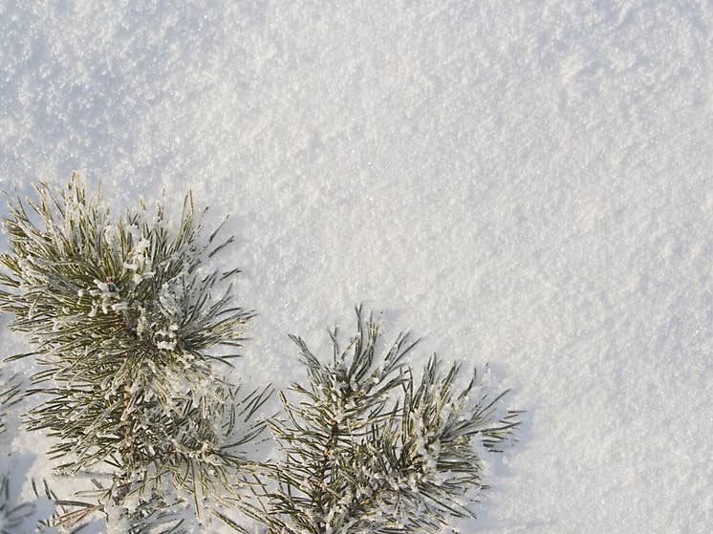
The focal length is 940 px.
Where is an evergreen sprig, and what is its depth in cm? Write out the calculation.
Pixel: (372, 449)
Endpoints: (243, 532), (478, 386)
Span in the image = sqrt((478 - 243)^2 + (532 - 386)^2) = 277 px
Physical span: about 16.0 cm
Distance = focal length * physical span / span in the image = 940 * 16.0 / 277 = 54.3 cm
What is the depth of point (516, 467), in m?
0.67
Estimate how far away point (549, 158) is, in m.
0.67
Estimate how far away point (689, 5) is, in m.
0.67
